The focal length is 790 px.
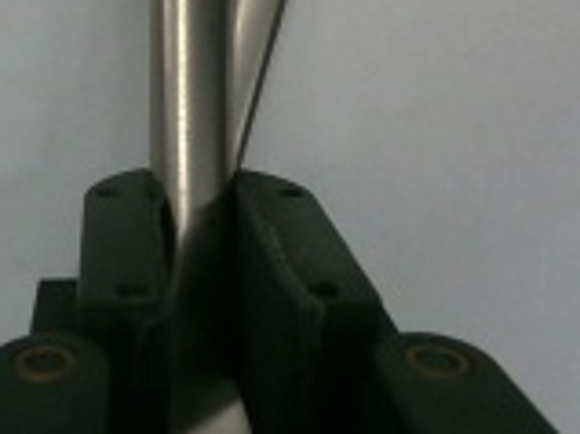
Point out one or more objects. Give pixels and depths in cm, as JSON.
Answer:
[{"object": "knife", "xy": [195, 20], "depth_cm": 9.3}]

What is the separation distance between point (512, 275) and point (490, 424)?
7.4 centimetres

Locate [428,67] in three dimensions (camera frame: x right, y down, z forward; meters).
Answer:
(0.021, -0.024, 0.133)

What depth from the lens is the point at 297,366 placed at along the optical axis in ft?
0.245

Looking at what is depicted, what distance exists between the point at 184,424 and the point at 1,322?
0.123 feet

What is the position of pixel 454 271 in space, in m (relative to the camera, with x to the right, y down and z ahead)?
(0.025, 0.009, 0.134)

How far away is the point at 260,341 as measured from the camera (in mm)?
84

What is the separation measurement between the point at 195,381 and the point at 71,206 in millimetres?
38

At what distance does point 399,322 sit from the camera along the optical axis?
0.429ft

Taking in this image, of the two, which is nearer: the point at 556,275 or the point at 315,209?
the point at 315,209

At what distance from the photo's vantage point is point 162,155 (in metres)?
0.094

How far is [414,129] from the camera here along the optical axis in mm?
132

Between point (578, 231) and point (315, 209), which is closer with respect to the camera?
point (315, 209)

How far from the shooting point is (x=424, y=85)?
0.133 meters

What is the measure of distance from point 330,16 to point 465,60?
23 mm

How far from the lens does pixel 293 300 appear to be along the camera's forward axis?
0.075 meters

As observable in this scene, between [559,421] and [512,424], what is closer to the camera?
[512,424]

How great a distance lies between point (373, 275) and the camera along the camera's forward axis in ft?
0.424
